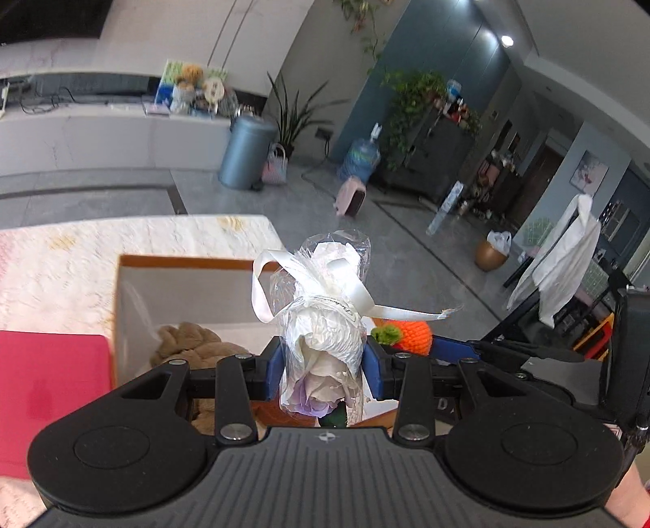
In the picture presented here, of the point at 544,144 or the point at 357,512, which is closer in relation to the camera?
the point at 357,512

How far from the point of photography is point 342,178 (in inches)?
97.39

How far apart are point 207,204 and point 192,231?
98.0 cm

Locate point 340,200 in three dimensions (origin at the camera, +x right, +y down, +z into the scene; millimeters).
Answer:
(86, -469, 1926)

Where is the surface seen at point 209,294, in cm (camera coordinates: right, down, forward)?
(-13.2, 2.4, 32.4)

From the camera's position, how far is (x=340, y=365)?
12.9cm

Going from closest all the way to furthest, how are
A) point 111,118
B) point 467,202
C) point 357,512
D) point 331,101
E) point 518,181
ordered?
point 357,512 → point 111,118 → point 331,101 → point 467,202 → point 518,181

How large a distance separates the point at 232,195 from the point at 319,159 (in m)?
1.09

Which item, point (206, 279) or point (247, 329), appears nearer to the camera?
point (206, 279)

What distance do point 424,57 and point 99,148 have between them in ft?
8.54

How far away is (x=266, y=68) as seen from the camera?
5.144 ft

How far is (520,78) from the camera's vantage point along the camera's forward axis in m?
3.02

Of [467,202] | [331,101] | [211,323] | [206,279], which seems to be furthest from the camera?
[467,202]

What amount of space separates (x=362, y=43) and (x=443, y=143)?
1354mm

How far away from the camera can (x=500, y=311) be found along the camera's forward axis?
191.4 centimetres

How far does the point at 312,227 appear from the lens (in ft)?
5.36

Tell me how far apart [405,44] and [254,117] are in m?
1.54

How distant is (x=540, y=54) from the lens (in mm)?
2358

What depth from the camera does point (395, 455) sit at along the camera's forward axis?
5.6 cm

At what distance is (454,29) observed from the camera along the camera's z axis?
200.4 cm

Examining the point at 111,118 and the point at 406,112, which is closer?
the point at 111,118

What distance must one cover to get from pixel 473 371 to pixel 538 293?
2.655 feet

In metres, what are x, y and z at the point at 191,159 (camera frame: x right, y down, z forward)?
(-0.757, -0.633, 1.491)
